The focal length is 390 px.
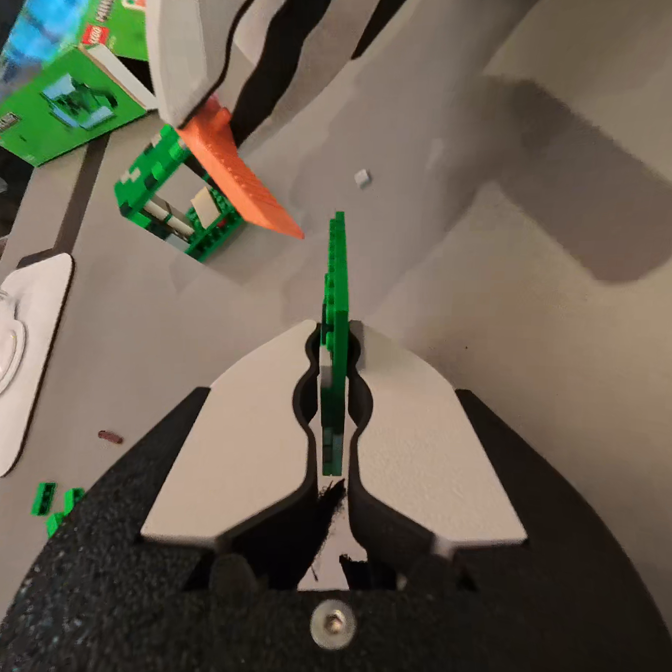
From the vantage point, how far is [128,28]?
0.359 m

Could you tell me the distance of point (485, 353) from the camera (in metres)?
0.172

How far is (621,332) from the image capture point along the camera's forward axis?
0.150 m

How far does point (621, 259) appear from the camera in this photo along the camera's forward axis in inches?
6.23

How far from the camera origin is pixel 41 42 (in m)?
0.422

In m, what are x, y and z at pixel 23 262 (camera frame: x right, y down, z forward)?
(-0.375, -0.085, 0.467)

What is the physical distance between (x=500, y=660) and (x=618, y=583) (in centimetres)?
2.5

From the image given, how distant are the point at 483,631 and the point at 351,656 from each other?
0.017m

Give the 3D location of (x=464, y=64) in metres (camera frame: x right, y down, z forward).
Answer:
(0.072, -0.152, 0.230)

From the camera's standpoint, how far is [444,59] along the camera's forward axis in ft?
0.781

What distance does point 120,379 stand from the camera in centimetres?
29.9

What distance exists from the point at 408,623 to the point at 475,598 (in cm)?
1.0

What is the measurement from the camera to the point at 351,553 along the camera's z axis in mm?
171

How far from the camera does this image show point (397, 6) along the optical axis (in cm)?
14.5

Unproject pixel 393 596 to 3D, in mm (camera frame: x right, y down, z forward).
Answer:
(8, 35, 51)
